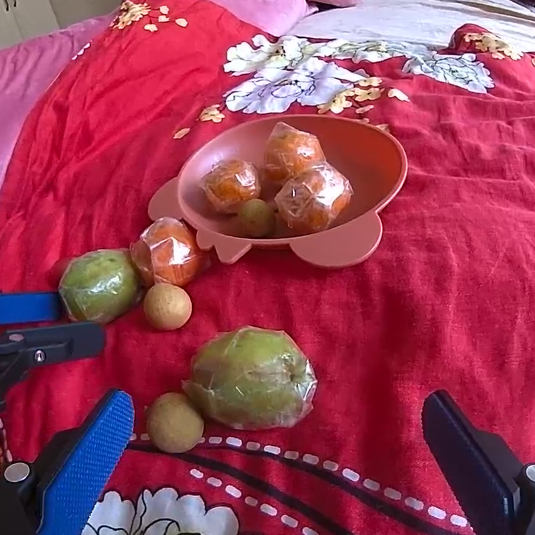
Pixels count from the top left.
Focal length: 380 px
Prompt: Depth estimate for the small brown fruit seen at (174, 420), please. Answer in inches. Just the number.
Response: 5.7

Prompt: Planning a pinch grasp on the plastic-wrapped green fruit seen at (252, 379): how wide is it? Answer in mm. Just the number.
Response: 50

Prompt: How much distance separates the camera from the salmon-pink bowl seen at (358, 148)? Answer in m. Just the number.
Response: 0.240

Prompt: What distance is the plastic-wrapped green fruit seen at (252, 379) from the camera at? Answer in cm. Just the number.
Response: 13.5

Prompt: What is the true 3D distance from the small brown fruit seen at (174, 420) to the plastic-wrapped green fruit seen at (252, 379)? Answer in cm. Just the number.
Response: 4.1

